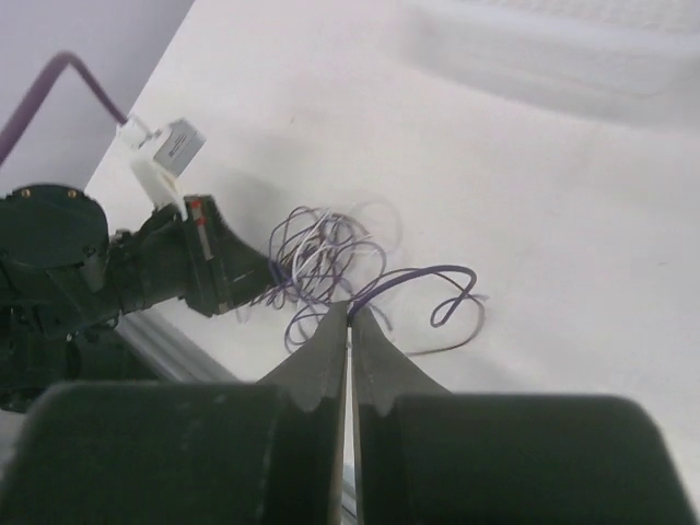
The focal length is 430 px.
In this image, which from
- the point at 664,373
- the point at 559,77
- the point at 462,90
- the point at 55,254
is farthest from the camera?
the point at 462,90

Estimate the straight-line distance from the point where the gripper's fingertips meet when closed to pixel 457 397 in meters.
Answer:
0.115

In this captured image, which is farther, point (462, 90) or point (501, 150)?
point (462, 90)

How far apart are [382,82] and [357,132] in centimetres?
6.3

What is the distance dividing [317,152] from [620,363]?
0.345 m

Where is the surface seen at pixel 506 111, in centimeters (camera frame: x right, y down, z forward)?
(14.5, -14.2, 40.5)

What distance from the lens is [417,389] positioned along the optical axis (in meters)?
0.079

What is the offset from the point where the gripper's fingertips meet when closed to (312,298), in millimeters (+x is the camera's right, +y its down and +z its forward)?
(-38, 17, 275)

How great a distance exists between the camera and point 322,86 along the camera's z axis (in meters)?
0.500

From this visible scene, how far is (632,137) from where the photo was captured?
357mm

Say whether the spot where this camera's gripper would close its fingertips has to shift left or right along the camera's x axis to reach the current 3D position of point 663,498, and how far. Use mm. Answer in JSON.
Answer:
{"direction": "right", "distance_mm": 24}

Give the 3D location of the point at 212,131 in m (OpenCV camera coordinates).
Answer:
(-0.178, -0.167, 0.548)

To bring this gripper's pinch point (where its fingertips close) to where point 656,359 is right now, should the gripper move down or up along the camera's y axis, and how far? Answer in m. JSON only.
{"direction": "down", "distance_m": 0.052}

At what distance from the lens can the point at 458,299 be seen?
372mm

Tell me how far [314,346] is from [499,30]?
32.7 cm

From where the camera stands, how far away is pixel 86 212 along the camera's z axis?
242 mm

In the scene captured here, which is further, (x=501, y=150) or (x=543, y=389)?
(x=501, y=150)

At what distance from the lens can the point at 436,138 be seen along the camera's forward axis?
0.425 m

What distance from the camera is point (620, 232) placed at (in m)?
0.340

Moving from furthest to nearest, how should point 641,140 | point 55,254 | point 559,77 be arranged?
point 559,77
point 641,140
point 55,254

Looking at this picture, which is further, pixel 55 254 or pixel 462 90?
pixel 462 90

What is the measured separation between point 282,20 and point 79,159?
0.393 metres

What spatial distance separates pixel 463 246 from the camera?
38.3cm

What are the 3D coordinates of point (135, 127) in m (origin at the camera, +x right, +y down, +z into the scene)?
(-0.173, -0.108, 0.342)

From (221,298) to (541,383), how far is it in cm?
26.4

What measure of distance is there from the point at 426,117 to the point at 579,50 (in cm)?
15.2

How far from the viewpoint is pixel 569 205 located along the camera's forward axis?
0.360m
